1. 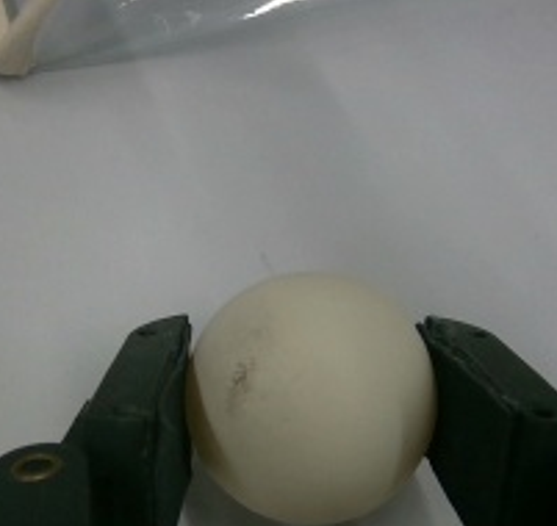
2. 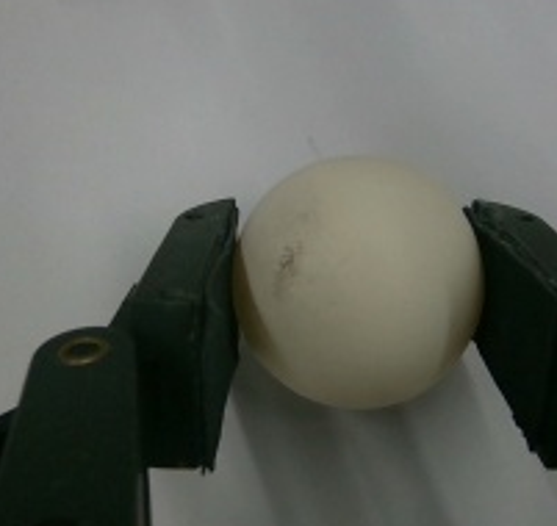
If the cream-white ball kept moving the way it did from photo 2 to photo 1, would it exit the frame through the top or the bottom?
The bottom
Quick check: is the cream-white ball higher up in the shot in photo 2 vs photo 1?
Yes
